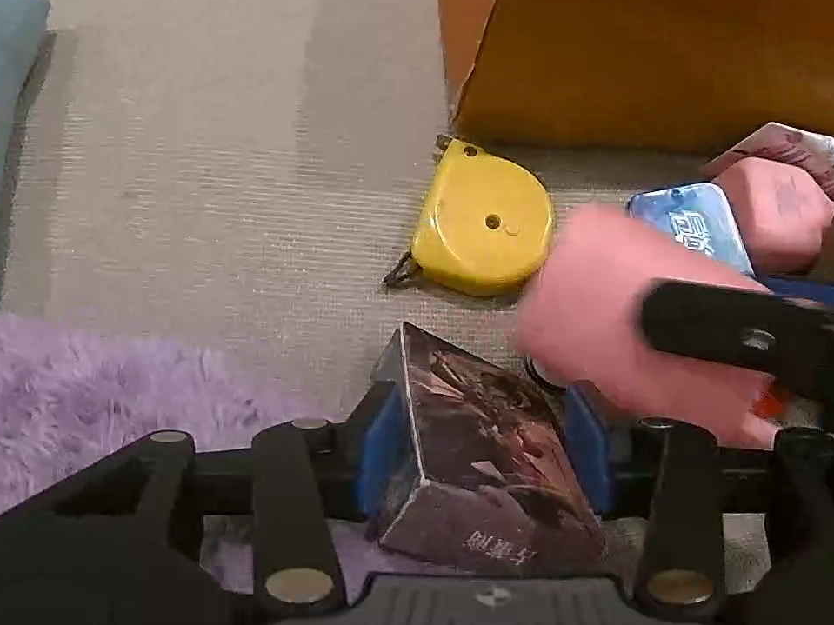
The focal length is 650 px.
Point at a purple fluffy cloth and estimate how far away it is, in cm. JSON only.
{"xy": [47, 418], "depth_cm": 12.3}
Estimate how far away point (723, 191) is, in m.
0.246
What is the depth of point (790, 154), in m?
0.252
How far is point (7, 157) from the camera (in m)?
0.211
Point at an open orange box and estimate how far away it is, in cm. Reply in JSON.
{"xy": [708, 28], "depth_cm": 20.8}
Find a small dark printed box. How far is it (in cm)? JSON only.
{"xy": [480, 458], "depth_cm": 12.8}
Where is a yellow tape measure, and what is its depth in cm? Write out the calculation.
Location: (480, 228)
Edges: (463, 293), (507, 159)
Size in pixels = √((507 − 463)² + (293 − 159)²) = 141 px
Actual size ≈ 5.2 cm
Distance = focal length × actual size / size in pixels = 650 × 5.2 / 141 = 24.0 cm
